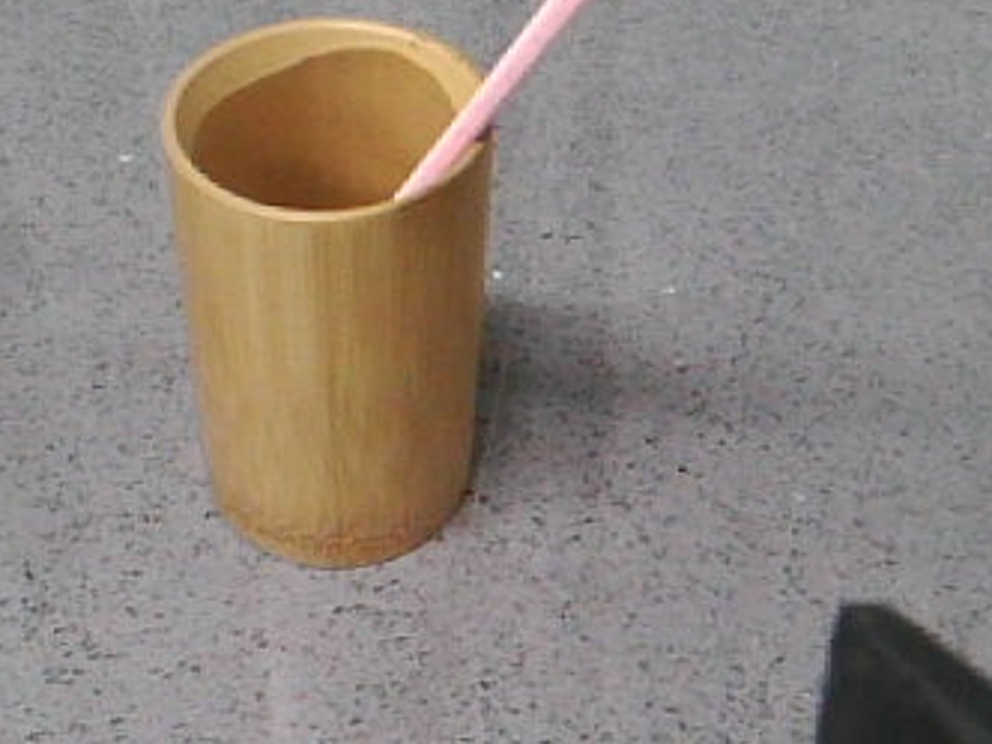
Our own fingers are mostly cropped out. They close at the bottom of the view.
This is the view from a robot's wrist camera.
Is the pointing axis of your fingers within 3 cm of the bamboo cylinder @ (333, 297)?
No
Forward distance along the tool axis, fingertips to the bamboo cylinder @ (333, 297)?
21.9 cm
